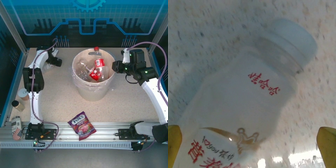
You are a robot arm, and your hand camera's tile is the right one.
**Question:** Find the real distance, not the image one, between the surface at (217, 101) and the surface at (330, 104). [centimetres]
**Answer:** about 10.9 cm

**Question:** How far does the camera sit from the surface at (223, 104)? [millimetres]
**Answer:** about 105 mm

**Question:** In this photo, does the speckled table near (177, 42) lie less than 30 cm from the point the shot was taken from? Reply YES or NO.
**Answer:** YES

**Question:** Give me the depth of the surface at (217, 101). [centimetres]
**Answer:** about 10.6 cm

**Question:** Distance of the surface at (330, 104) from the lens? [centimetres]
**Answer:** about 13.7 cm

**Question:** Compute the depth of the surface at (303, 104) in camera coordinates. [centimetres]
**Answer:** about 13.9 cm

